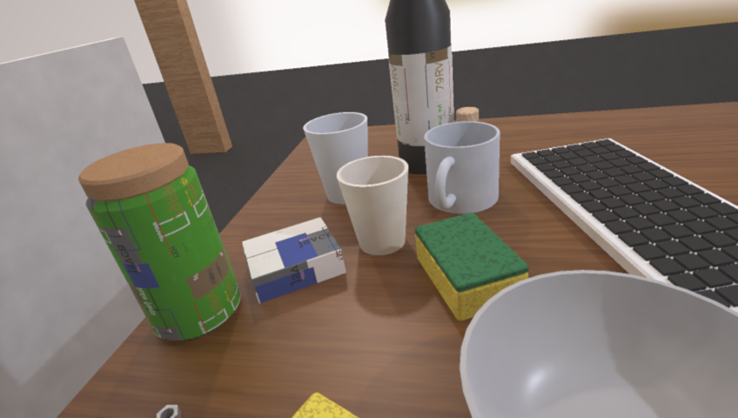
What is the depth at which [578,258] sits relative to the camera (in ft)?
1.169

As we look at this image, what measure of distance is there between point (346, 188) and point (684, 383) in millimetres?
263

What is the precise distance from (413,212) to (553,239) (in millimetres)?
145

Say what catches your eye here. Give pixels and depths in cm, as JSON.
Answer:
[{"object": "box", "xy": [292, 259], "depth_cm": 36.4}, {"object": "sponge", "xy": [466, 262], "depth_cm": 31.6}, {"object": "cup", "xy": [376, 201], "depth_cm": 36.0}]

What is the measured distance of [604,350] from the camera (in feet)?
0.849

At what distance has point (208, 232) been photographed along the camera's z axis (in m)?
0.314

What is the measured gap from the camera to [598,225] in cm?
37.0

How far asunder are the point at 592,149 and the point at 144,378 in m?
0.515

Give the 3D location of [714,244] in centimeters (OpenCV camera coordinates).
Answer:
(27.0, 2.8, 32.4)

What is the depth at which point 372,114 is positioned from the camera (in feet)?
9.379

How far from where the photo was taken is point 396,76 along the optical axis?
0.493 meters

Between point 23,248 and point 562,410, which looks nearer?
point 562,410

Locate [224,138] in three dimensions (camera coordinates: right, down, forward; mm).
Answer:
(-893, -440, 2567)

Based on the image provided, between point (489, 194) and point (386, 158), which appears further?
point (489, 194)

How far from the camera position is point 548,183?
0.448m

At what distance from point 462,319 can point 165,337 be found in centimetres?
23.1

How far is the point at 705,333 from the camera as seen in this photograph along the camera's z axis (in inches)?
9.10

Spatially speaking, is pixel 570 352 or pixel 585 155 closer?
pixel 570 352
